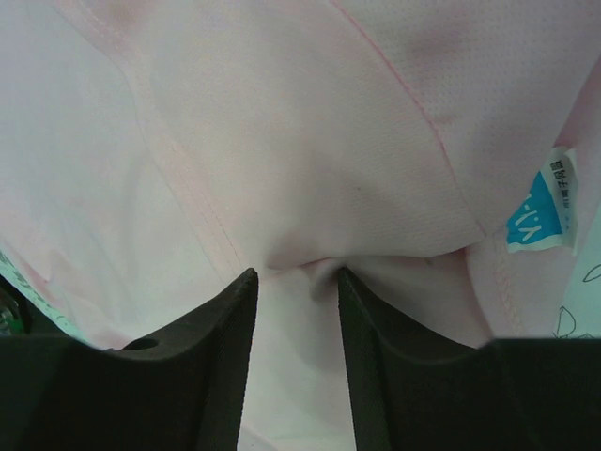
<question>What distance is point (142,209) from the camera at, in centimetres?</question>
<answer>20.7 cm or so.</answer>
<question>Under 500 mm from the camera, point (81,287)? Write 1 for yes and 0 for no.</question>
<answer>1</answer>
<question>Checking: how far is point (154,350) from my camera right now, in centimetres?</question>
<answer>The camera is 6.7 cm from point (154,350).</answer>
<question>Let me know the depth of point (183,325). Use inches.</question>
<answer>3.5 in from the camera.</answer>
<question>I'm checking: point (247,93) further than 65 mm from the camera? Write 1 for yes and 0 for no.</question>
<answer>1</answer>
